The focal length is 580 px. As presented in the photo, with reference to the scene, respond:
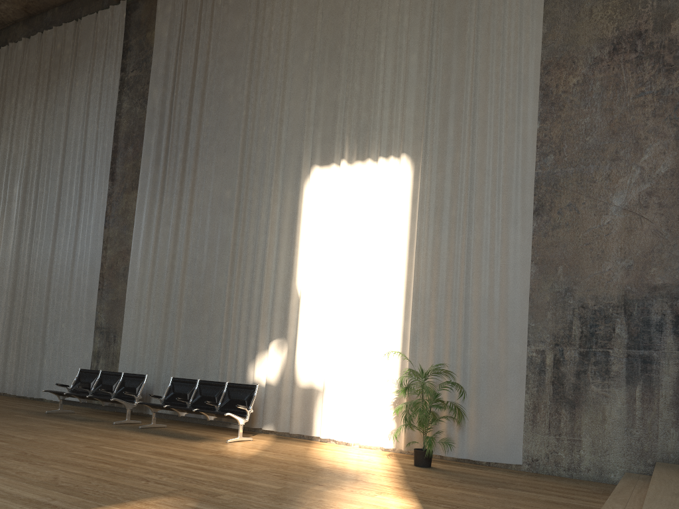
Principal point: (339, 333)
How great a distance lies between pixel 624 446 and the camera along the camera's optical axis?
7.05 metres

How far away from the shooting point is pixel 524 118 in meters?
7.91

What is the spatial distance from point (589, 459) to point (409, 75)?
6050 millimetres

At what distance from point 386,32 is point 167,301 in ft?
19.6

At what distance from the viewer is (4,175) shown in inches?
557

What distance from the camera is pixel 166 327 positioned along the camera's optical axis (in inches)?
429

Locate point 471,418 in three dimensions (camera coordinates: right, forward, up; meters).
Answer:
(1.79, 7.87, -1.15)

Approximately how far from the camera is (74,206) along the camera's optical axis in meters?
12.6

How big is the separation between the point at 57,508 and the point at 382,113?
284 inches

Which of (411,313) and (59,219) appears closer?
(411,313)

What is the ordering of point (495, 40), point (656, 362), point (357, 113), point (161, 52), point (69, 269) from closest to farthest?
point (656, 362), point (495, 40), point (357, 113), point (161, 52), point (69, 269)

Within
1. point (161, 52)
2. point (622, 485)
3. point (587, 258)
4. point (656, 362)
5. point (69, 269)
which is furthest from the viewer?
point (69, 269)

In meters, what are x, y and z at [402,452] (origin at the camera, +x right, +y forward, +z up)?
(0.91, 8.47, -1.74)

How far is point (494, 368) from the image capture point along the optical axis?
7.78 m

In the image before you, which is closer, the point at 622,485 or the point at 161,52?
the point at 622,485

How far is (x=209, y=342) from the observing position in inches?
405

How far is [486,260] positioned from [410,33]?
3.79 metres

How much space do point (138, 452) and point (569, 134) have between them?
22.3 ft

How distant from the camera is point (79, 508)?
413 cm

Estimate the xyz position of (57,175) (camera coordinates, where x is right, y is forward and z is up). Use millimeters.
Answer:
(-6334, 13082, 3548)

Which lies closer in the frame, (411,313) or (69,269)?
(411,313)

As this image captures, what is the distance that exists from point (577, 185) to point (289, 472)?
519cm

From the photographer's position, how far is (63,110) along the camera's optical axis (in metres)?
13.2
